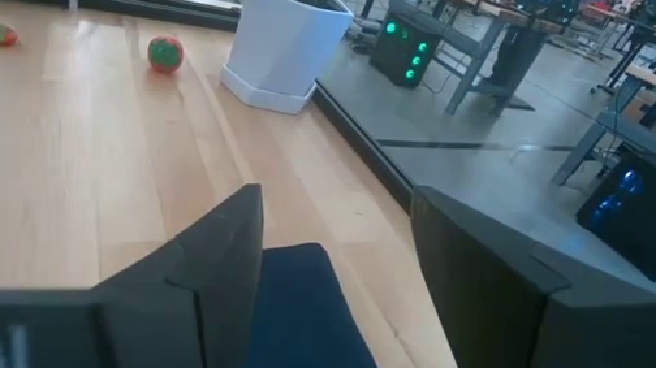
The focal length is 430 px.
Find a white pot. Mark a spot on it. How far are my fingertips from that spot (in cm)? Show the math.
Where the fingertips would meet: pixel (329, 212), depth ≈ 10.9 cm
White pot: pixel (288, 35), depth ≈ 48.5 cm
Forward = object depth - fingertip depth = 48.5 - 10.9 = 37.6 cm
Right of the fingertips ≈ -1.1 cm
Down from the fingertips ≈ -13.8 cm
Total distance = √(forward² + right² + down²) = √(37.6² + (-1.1)² + (-13.8)²) = 40.1 cm
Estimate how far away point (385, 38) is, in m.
3.536
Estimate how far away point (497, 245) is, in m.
0.072
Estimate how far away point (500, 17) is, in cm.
293.3
